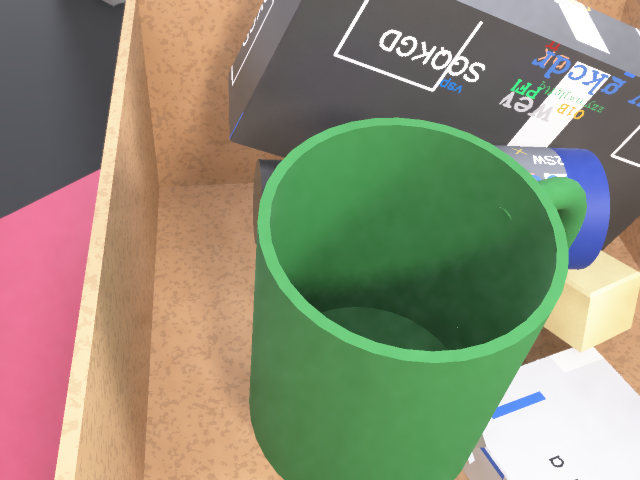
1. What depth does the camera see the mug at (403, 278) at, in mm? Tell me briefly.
I'd estimate 283 millimeters.
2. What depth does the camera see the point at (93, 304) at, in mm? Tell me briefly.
I'd estimate 230 millimeters.
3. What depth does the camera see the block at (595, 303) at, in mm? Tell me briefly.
I'd estimate 330 millimeters.
